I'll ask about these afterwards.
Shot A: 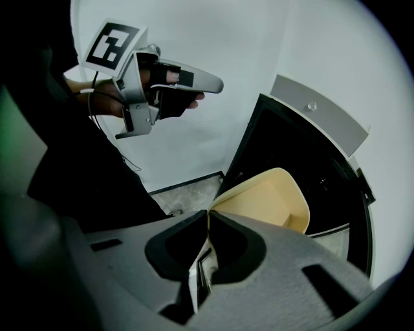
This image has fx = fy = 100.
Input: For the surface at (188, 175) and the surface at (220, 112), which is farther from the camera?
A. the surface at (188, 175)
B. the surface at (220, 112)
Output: A
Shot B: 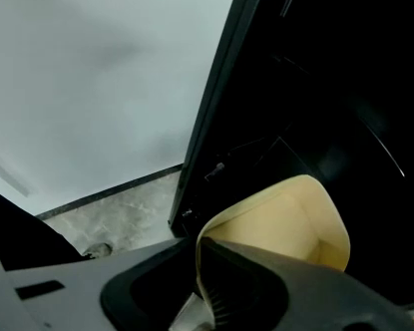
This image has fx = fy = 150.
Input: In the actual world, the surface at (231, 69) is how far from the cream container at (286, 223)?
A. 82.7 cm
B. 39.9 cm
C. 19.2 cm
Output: C
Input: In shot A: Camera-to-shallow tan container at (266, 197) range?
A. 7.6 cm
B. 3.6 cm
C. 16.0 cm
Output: C
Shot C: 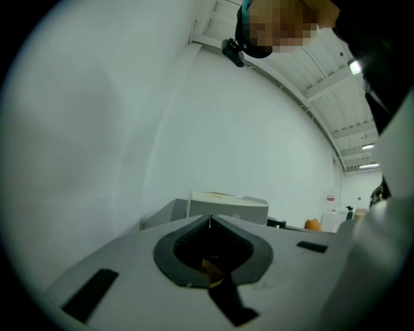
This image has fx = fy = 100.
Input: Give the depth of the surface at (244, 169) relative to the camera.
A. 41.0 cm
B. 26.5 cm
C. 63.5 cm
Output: C
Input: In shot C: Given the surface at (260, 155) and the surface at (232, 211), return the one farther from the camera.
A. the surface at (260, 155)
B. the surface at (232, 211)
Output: A
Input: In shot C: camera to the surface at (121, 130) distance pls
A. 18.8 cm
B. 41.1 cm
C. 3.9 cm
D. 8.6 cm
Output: B
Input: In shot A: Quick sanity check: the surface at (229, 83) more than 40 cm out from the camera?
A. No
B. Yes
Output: B
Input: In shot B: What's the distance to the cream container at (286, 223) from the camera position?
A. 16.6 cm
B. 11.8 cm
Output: A
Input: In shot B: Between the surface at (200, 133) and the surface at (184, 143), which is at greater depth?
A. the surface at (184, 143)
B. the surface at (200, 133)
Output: A
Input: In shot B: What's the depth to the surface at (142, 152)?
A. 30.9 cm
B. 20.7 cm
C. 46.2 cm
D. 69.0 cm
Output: D
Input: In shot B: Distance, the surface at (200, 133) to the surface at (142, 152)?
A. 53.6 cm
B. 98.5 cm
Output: A
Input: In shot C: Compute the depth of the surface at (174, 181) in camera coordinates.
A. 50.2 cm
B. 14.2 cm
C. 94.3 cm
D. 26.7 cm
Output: A
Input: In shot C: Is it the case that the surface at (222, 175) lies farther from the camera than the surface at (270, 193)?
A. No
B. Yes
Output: A
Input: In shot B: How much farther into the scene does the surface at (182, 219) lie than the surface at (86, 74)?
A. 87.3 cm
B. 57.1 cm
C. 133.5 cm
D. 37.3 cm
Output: D
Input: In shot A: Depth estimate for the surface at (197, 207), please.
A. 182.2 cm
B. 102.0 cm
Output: B
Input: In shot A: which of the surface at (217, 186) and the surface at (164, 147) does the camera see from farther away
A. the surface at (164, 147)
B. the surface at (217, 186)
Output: B
